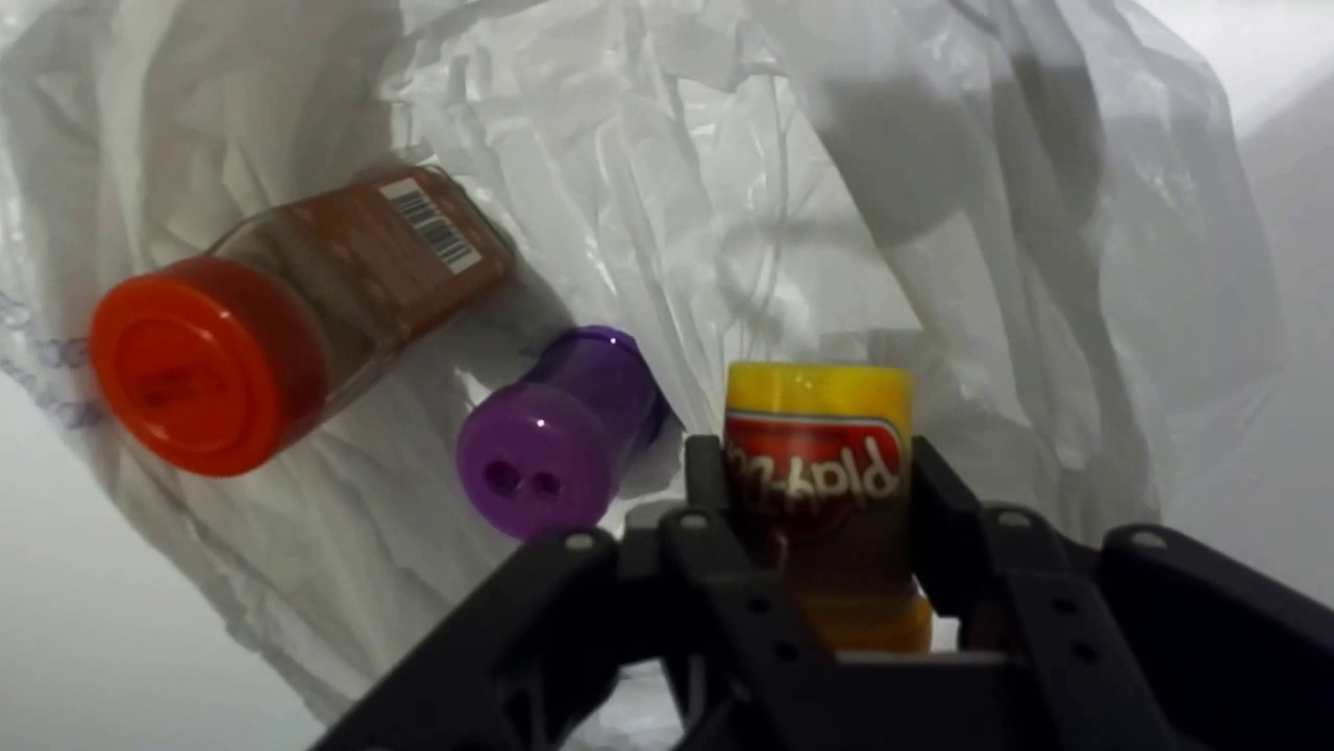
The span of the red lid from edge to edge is 44 millimeters.
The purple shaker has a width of 39 millimeters.
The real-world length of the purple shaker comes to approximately 65 millimeters.
